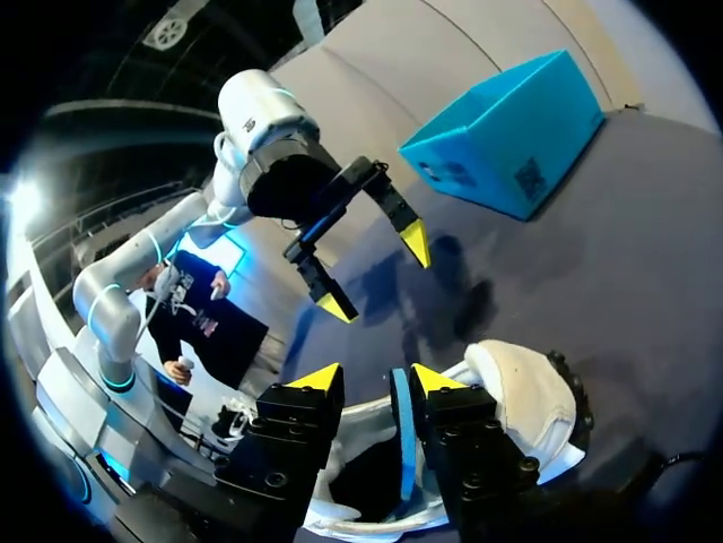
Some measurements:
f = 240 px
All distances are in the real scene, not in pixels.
I'd like to know the distance between the spot at pixel x=358, y=342 and the spot at pixel x=562, y=172. Round it. Reply in plain English.
I get 42cm.
Tell me the distance from the viewpoint to the spot at pixel x=354, y=136. Round it. Reply in plain English.
I'd say 138cm.
Can you tell how far the spot at pixel x=426, y=439 is from the camera? Round it. Reply in plain English.
The depth is 8cm.
Need depth of the spot at pixel x=562, y=172 from the camera. Round it. Reply in plain English.
I'd estimate 23cm.
